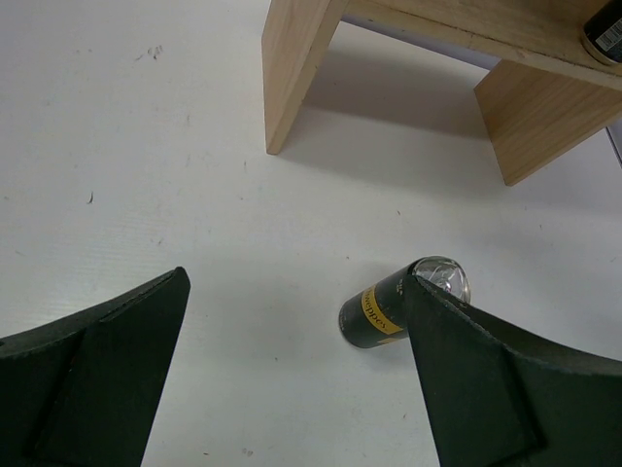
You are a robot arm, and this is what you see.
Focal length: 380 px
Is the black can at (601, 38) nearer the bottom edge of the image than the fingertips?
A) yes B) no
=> B
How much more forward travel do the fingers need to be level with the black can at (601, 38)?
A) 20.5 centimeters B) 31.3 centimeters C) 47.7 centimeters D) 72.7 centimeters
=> B
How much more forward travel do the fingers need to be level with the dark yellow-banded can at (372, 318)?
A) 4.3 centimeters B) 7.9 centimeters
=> B
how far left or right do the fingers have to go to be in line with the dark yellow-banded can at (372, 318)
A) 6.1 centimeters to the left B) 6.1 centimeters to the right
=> B
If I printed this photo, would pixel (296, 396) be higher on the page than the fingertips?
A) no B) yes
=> A
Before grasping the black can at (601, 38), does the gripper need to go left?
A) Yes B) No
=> B
